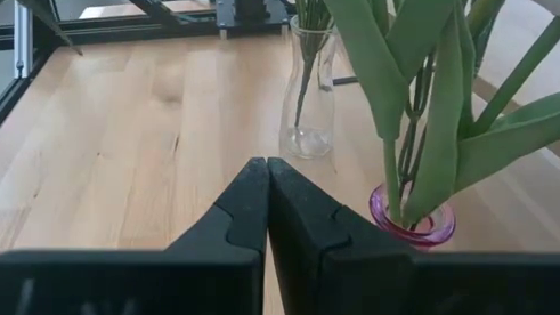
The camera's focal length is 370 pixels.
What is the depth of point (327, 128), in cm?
40.8
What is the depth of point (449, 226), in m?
0.151
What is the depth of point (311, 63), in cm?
35.2
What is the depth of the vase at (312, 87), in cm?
37.8
